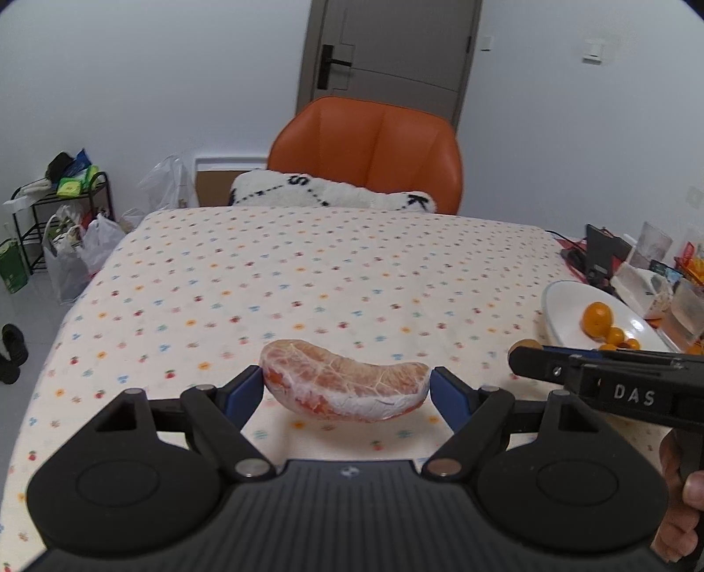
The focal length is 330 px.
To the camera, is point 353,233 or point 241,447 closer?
point 241,447

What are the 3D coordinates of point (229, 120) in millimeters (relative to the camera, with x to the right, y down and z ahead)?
(-583, -837, 1346)

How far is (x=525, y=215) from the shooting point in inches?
46.84

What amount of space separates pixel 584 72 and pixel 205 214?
1293 mm

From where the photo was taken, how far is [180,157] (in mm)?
1378

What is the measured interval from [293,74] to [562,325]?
154.3 centimetres

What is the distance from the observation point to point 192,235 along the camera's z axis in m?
0.355

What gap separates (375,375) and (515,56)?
1622 mm

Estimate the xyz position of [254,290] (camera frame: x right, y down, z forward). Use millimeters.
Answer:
(-86, -3, 287)

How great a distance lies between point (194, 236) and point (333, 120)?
55.1 cm

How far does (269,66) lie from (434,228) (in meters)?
1.332

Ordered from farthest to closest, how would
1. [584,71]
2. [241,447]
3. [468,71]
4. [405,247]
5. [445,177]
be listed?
1. [468,71]
2. [584,71]
3. [445,177]
4. [405,247]
5. [241,447]

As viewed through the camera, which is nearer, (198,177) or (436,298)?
(436,298)

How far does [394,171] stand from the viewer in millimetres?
759

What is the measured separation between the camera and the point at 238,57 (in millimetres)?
1165

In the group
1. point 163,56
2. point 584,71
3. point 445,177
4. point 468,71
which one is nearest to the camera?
point 445,177

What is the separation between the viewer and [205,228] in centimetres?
37.4

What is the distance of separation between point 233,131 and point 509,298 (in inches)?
59.48

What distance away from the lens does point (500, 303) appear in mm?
331

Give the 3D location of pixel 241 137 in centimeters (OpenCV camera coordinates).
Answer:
(-53.1, -77.0, 141.2)

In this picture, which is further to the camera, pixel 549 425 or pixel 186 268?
pixel 186 268

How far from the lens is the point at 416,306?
302 millimetres

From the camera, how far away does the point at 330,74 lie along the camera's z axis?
1.311 m
